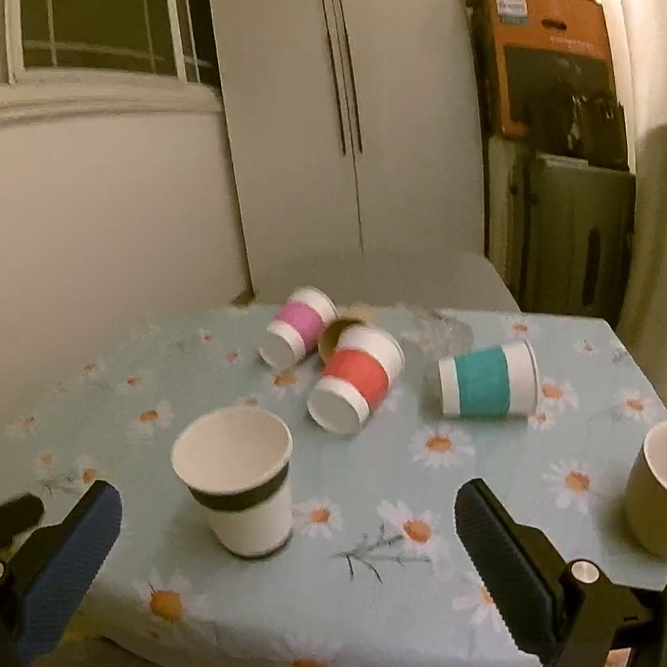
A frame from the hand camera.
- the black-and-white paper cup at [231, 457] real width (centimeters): 6
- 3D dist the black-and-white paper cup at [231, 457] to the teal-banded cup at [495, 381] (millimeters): 240
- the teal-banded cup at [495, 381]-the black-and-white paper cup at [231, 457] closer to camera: black-and-white paper cup
